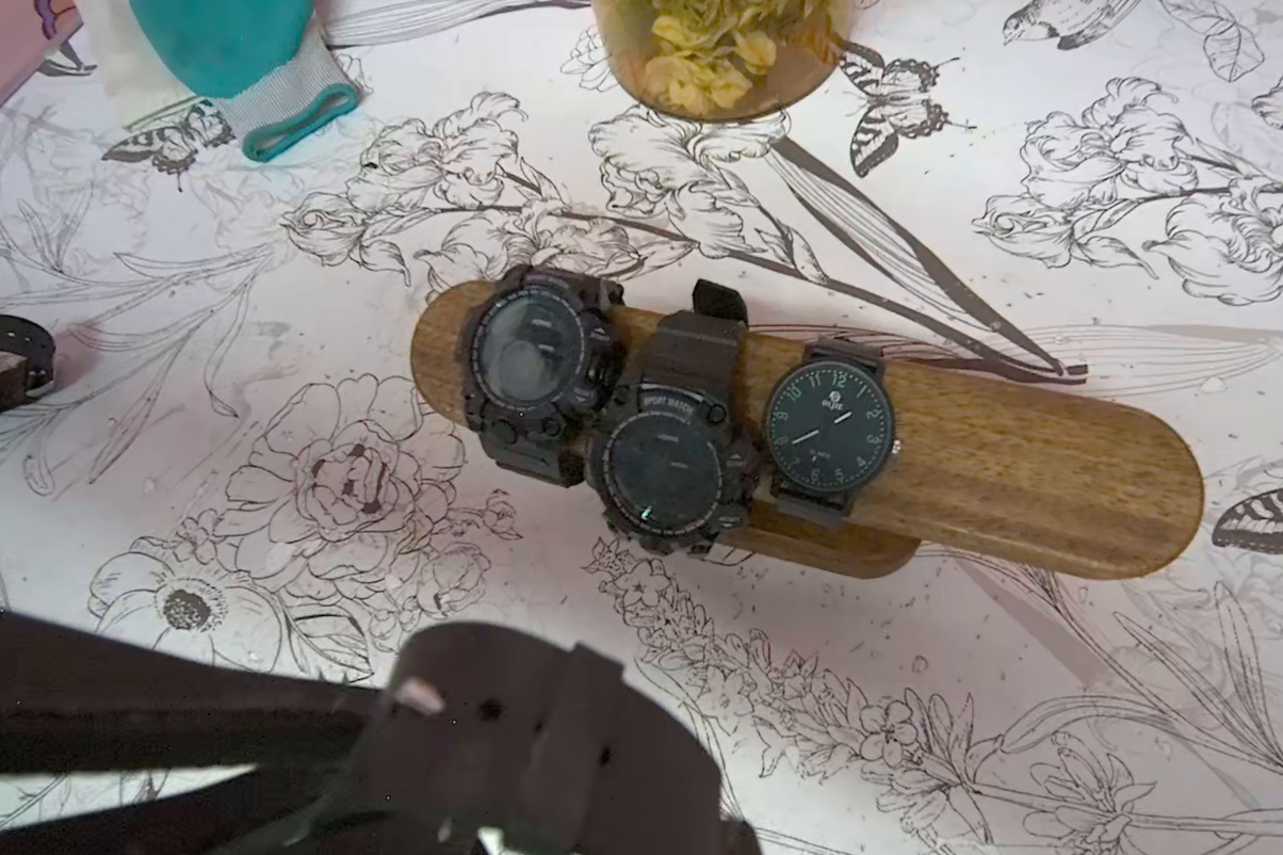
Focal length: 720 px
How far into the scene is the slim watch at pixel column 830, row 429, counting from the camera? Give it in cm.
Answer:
21.8 cm.
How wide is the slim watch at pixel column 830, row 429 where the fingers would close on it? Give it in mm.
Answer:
39 mm.
